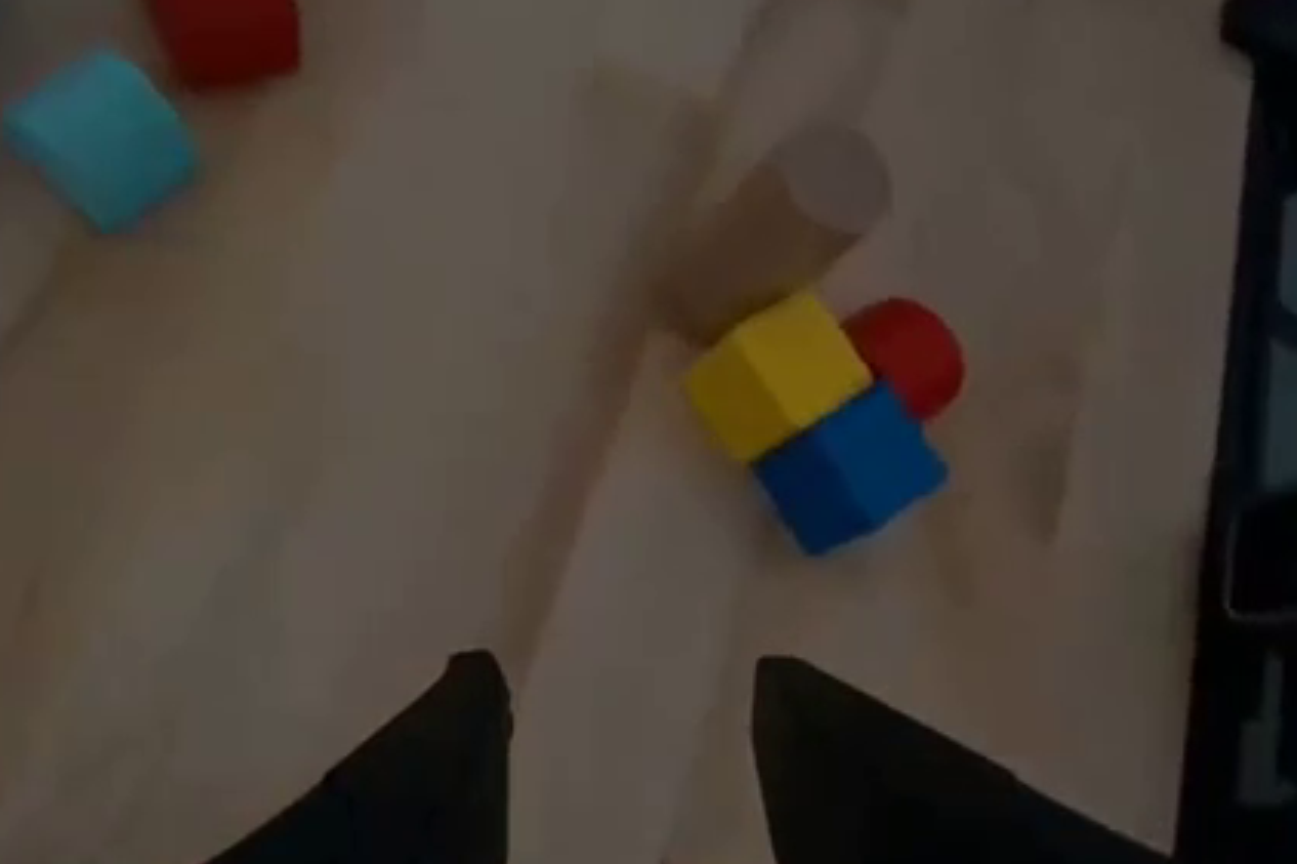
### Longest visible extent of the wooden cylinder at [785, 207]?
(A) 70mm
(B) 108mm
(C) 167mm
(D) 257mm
(A) 70mm

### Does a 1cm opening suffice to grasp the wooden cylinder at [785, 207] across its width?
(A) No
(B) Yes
(A) No

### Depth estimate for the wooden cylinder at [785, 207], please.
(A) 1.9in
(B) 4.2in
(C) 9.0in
(C) 9.0in

